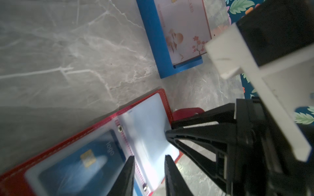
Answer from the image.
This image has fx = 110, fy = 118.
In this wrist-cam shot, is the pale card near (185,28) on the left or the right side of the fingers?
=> right
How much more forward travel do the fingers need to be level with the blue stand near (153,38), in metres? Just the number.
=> 0.11
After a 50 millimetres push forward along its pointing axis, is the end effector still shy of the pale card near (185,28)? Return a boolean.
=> True
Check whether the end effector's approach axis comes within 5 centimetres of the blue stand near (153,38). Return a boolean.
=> False
